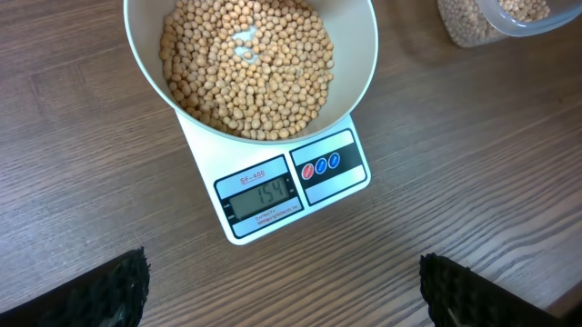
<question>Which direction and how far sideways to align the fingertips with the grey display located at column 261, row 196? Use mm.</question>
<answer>left by 27 mm</answer>
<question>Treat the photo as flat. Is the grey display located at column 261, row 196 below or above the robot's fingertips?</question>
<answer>above</answer>
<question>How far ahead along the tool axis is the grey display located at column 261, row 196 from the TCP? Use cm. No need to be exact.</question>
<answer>about 15 cm</answer>
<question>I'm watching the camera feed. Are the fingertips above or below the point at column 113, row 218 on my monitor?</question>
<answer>below</answer>
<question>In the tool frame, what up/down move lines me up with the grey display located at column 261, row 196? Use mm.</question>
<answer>down by 70 mm</answer>
